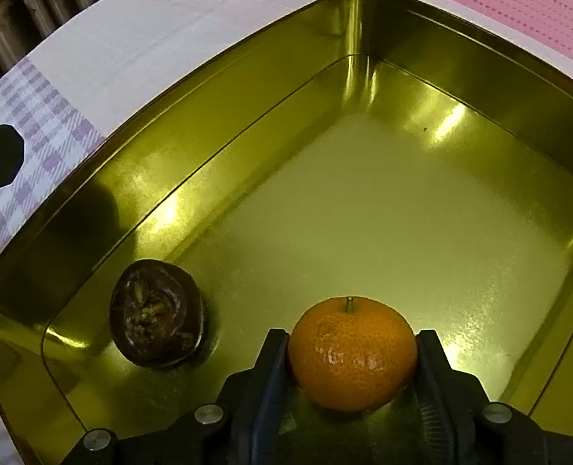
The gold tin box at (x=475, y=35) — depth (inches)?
Approximately 5.6 inches
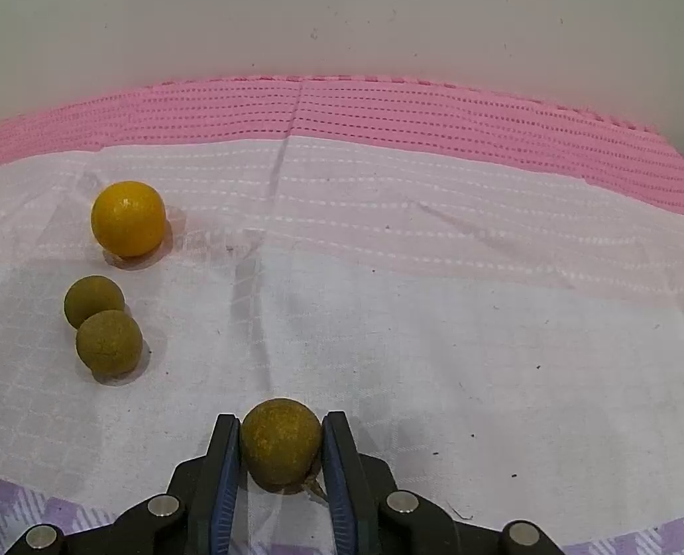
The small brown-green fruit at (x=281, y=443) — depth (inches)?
Approximately 3.9 inches
